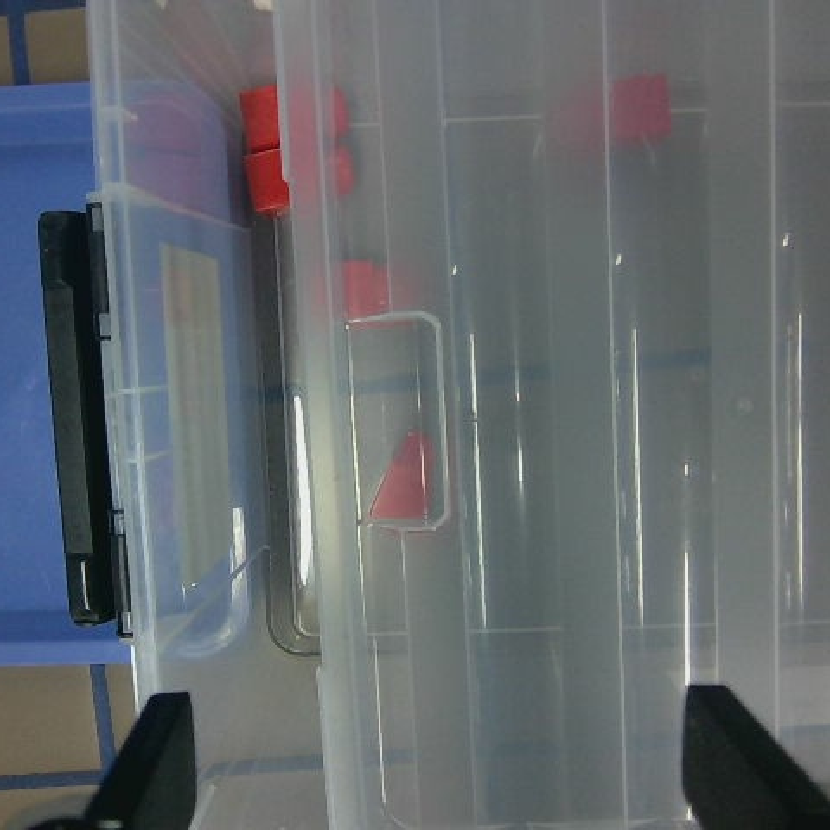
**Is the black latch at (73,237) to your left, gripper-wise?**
Yes

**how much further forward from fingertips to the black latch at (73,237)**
Around 0.176 metres

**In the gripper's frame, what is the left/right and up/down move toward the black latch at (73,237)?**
0.134 metres left, 0.111 metres up

